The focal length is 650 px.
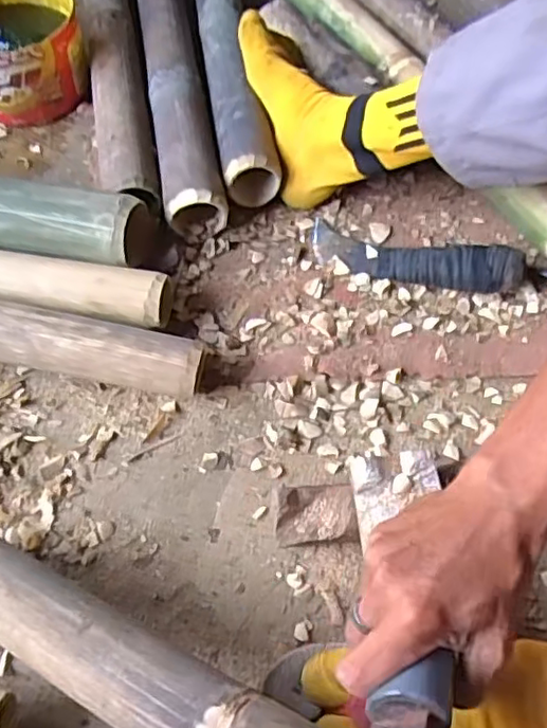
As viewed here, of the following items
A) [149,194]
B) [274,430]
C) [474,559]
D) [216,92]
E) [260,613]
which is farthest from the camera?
[216,92]

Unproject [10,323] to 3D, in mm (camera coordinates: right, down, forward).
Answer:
(-220, -34, 545)

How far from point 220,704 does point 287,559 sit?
183 mm

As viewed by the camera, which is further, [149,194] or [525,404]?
[149,194]

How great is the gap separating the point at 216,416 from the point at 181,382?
0.052 m

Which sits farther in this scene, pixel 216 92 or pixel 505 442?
pixel 216 92

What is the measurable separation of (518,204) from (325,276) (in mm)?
193

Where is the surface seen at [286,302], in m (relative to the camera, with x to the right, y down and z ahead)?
(0.012, -0.059, 0.624)

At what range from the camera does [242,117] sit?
658 millimetres

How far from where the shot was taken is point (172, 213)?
2.021ft

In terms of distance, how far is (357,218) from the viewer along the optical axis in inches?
26.45

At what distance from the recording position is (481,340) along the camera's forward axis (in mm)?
604

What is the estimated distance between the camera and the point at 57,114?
0.754 m

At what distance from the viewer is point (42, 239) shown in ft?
1.948

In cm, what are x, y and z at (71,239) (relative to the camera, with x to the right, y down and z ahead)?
(-18.2, -11.2, 58.8)

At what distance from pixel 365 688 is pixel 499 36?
0.448 m

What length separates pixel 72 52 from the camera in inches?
28.10

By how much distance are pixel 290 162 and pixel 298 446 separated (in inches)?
11.46

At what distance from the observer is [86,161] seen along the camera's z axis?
718 mm

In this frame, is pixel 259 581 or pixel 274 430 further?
pixel 274 430

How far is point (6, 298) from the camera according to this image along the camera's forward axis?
0.574m

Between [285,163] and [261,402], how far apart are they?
252 millimetres

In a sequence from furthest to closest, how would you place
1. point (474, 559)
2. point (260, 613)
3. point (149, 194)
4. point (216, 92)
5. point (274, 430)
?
point (216, 92) > point (149, 194) > point (274, 430) > point (260, 613) > point (474, 559)
